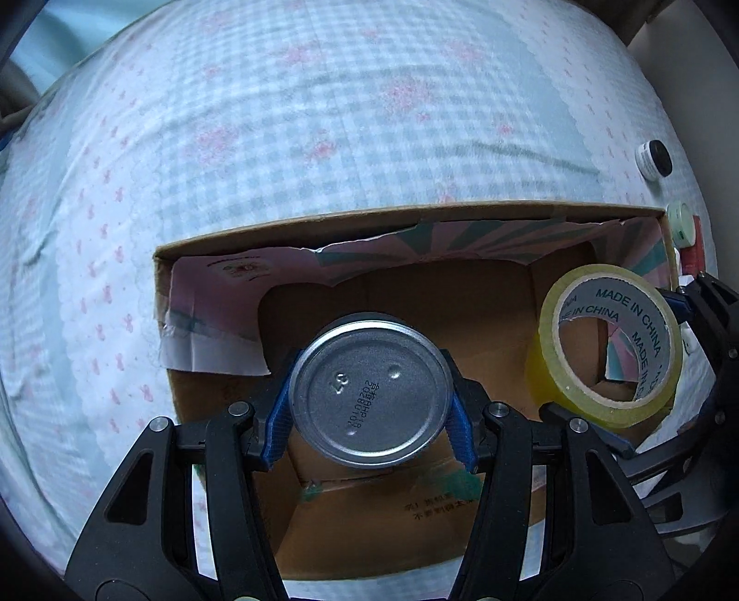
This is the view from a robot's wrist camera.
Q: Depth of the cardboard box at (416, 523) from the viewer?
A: Roughly 4.4 inches from the viewpoint.
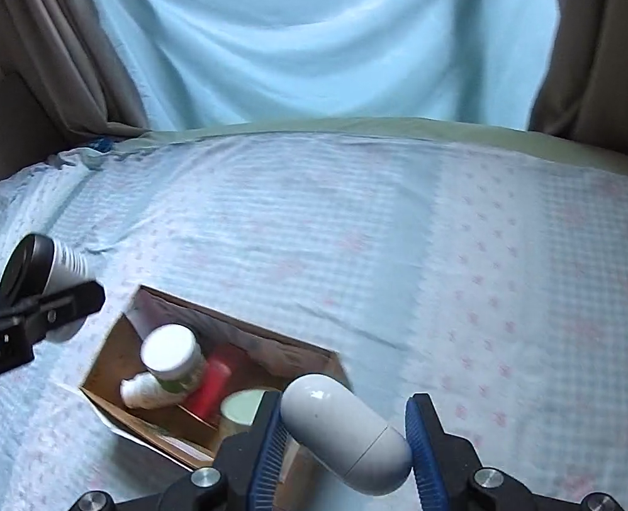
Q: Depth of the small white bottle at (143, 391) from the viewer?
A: Roughly 17.0 inches from the viewpoint.
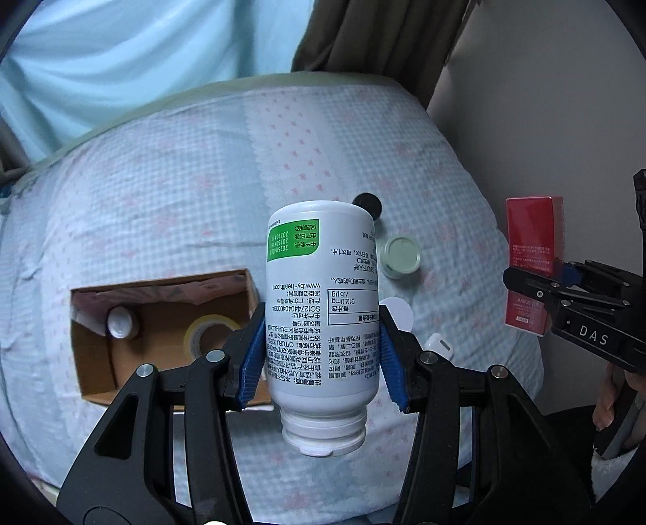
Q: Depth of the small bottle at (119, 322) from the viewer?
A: Roughly 10.5 inches from the viewpoint.
